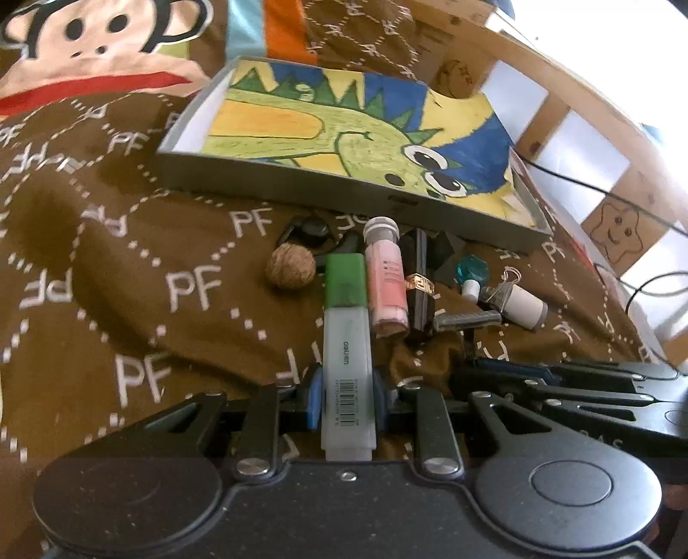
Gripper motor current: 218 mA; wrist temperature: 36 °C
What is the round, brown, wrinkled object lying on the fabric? A walnut
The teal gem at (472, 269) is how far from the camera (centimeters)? roughly 24.6 cm
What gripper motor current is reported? 218 mA
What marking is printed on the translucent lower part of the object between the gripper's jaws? It bears a printed barcode along with some small lettering.
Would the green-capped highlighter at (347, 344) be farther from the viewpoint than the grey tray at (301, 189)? no
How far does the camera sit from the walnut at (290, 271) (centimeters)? roughly 17.9 cm
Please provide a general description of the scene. A black gripper is positioned over a patterned brown bedspread, with a green-capped object between its jaws. Several small items lie beyond it, in front of a shallow box showing a cartoon picture. A wooden bed rail and a cartoon monkey face on fabric are visible in the background.
